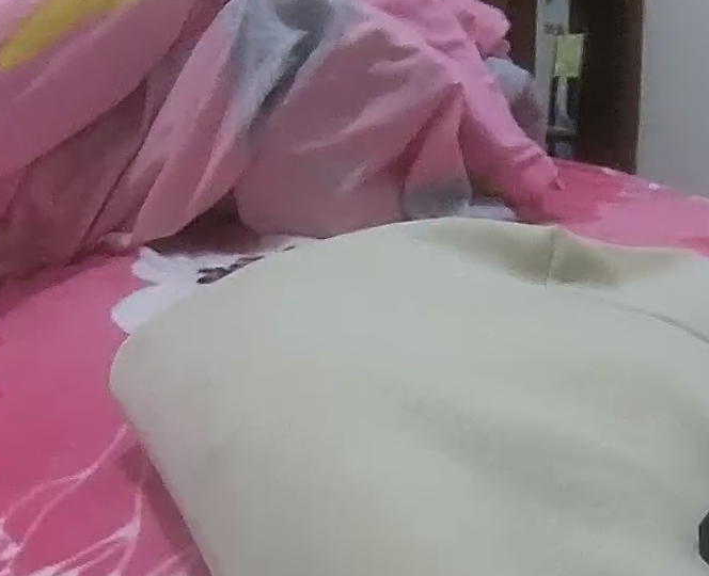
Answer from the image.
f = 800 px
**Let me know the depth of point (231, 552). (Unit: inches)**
Estimated at 6.7 in.

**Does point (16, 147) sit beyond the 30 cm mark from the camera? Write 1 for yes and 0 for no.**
1

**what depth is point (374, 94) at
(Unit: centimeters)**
Maybe 61.5 cm.

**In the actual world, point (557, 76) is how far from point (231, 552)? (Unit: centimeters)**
About 351.8 cm, straight-line.

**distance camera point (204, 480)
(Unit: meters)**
Somewhere near 0.195 m.

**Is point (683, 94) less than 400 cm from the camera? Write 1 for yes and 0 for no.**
1

